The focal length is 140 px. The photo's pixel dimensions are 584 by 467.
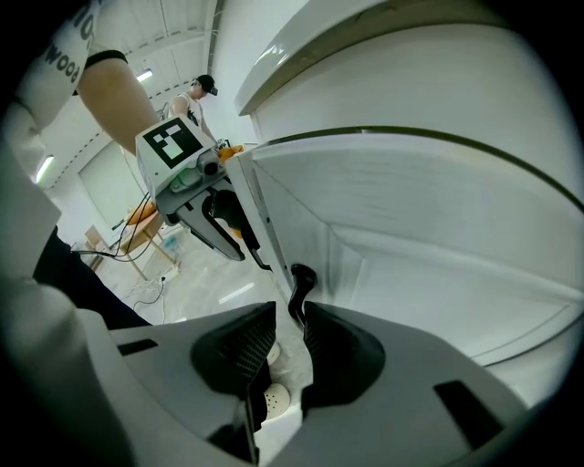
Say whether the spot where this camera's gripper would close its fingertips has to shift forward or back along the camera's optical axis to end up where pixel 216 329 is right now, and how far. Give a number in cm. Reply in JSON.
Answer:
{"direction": "back", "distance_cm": 5.0}

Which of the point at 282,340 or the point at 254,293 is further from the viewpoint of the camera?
the point at 254,293

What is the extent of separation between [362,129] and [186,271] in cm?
141.1

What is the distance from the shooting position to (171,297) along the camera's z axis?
0.83 meters

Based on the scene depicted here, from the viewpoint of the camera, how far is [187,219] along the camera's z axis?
0.477ft

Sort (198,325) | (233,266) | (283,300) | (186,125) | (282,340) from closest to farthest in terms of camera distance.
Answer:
(198,325) < (186,125) < (282,340) < (283,300) < (233,266)

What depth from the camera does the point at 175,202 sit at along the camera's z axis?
13.7 cm

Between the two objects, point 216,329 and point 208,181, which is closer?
point 216,329

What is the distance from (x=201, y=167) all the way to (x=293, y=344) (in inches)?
26.50

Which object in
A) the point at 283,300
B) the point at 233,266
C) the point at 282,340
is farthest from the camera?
the point at 233,266

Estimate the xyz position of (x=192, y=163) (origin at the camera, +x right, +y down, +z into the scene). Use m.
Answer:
(-0.117, -0.084, 0.133)

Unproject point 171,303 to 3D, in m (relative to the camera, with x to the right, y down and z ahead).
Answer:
(-0.904, 0.523, 0.788)

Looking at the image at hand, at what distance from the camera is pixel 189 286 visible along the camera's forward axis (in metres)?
0.88

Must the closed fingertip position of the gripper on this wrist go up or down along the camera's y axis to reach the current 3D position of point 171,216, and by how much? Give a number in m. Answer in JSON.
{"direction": "up", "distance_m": 0.076}

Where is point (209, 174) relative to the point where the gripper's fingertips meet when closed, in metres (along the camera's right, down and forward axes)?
(-0.095, -0.129, 0.045)

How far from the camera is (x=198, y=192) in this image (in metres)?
0.15

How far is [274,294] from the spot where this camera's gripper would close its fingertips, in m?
0.67

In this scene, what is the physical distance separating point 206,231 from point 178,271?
1.33m

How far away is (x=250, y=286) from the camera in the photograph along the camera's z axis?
78.2 centimetres

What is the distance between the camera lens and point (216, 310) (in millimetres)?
698

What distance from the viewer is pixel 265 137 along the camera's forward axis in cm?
30.9

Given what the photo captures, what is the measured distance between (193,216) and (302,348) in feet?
2.05

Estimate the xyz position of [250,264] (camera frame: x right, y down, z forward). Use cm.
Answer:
(-27.4, 21.1, 92.0)

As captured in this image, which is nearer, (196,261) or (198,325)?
(198,325)

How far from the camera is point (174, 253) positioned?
131.3 cm

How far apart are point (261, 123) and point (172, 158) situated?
26.9 centimetres

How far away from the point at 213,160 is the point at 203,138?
0.105 ft
